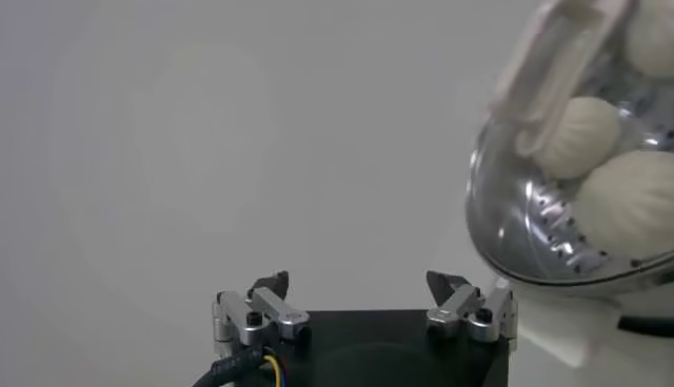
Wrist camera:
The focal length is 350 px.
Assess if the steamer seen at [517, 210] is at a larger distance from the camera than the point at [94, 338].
No
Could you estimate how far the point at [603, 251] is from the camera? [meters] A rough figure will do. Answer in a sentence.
The estimated depth of the point at [603, 251] from the camera is 0.27 meters.
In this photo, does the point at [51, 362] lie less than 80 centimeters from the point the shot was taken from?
Yes
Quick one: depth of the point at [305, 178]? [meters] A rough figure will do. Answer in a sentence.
In this image, the depth of the point at [305, 178] is roughly 0.57 meters.
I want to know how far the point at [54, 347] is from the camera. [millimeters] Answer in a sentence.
From the viewpoint of this photo, the point at [54, 347] is 541 millimeters away.
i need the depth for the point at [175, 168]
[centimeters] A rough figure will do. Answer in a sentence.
Seen from the camera, the point at [175, 168] lies at a depth of 55 centimeters.
